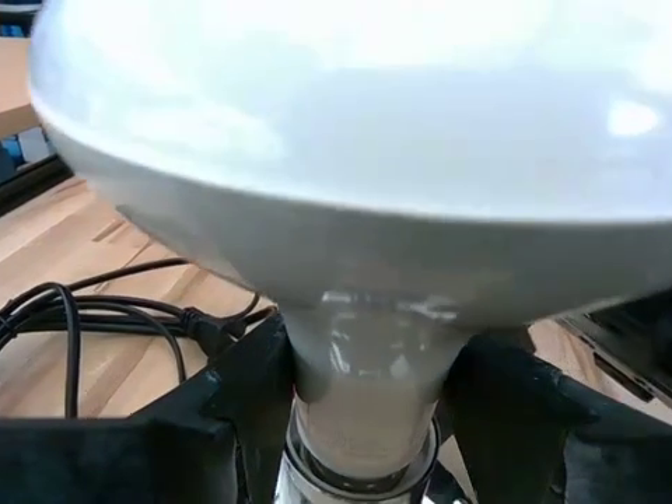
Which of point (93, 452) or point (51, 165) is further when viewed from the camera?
point (51, 165)

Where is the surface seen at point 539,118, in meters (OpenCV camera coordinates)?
(0.020, -0.013, 0.046)

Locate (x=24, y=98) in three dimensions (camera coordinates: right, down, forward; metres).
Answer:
(-0.418, -0.206, 0.584)

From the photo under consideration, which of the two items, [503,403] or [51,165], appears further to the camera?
[51,165]

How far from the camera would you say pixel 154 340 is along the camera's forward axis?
10.76 inches

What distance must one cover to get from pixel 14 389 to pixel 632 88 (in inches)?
11.64

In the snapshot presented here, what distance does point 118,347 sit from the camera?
268 mm

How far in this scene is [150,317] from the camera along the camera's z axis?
0.28 metres

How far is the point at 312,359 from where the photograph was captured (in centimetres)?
8.1

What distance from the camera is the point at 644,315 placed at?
0.445 feet

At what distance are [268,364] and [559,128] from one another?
2.19 inches

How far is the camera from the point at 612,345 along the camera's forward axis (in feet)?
0.48

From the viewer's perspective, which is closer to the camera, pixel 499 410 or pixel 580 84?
pixel 580 84

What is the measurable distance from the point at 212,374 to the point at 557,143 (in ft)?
0.19

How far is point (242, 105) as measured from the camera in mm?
49

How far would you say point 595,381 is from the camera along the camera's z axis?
220mm

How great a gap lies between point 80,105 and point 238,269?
1.11 inches

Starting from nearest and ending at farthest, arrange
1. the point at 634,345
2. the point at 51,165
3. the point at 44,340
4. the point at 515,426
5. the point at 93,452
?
the point at 93,452
the point at 515,426
the point at 634,345
the point at 44,340
the point at 51,165

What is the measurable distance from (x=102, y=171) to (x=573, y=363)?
24.1 cm

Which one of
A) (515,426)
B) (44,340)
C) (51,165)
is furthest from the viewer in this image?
(51,165)

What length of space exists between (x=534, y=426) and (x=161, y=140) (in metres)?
0.06

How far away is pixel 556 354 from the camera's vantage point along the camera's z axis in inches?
9.45

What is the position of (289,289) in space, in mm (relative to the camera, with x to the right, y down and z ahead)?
(-6, 5, 61)
